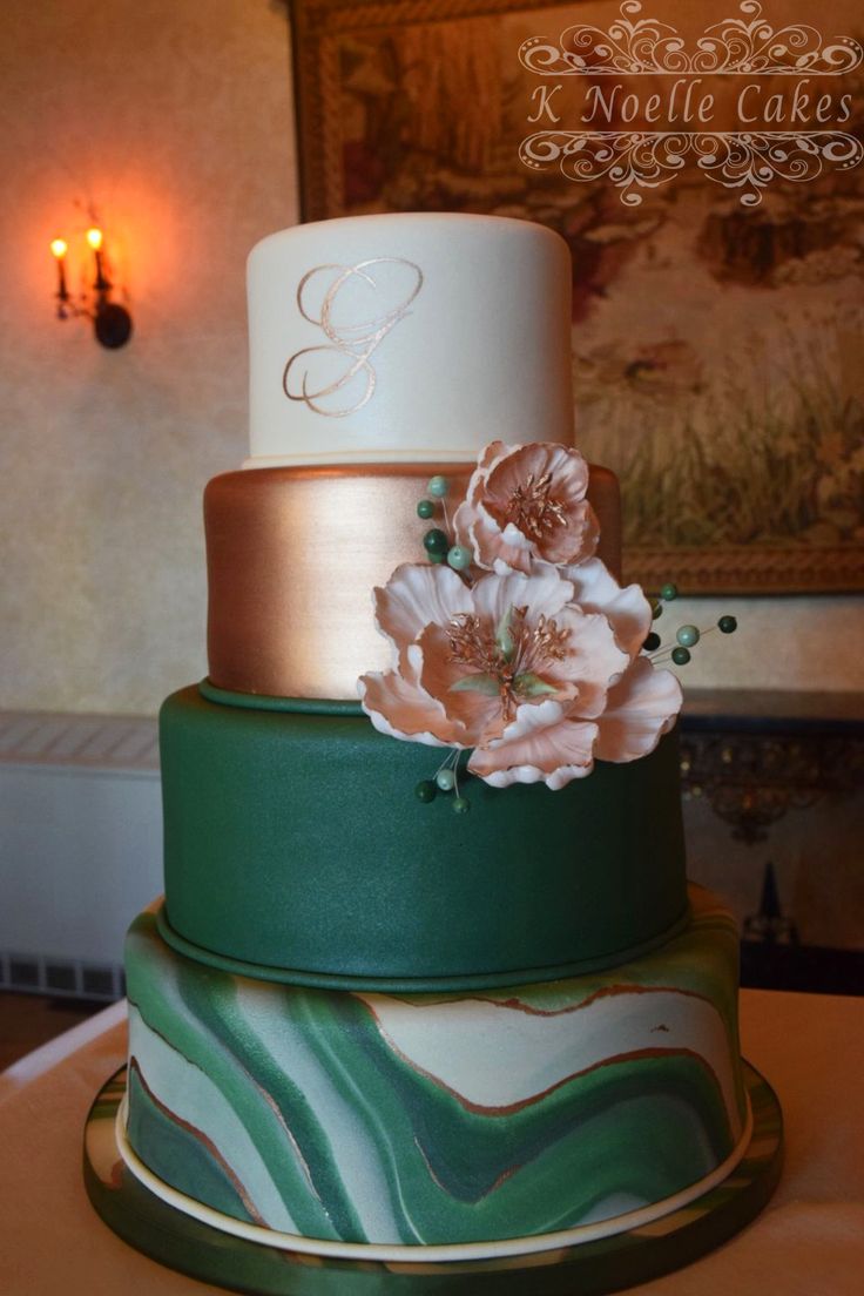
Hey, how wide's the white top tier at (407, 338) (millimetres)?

roughly 158 millimeters

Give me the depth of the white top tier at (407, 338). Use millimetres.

roughly 929 millimeters

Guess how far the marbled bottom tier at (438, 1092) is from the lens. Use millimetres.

roughly 885 millimeters

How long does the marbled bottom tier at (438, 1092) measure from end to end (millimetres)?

roughly 289 millimeters

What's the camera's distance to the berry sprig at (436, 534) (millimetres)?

roughly 879 millimeters

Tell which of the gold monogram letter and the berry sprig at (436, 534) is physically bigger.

the gold monogram letter

